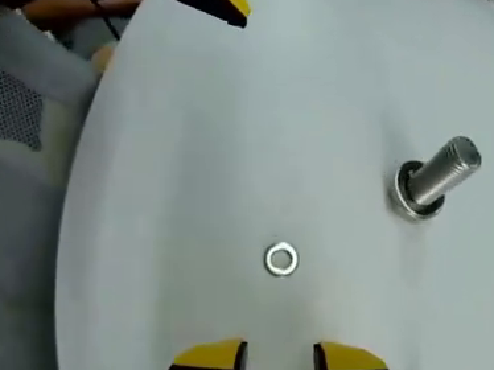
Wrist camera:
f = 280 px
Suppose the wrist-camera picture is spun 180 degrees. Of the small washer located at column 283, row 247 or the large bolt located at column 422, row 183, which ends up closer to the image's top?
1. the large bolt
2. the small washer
2
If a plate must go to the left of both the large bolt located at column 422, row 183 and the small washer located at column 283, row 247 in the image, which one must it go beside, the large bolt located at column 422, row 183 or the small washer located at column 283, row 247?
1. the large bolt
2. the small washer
2
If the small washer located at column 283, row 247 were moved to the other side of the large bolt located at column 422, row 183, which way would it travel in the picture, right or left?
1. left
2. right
2
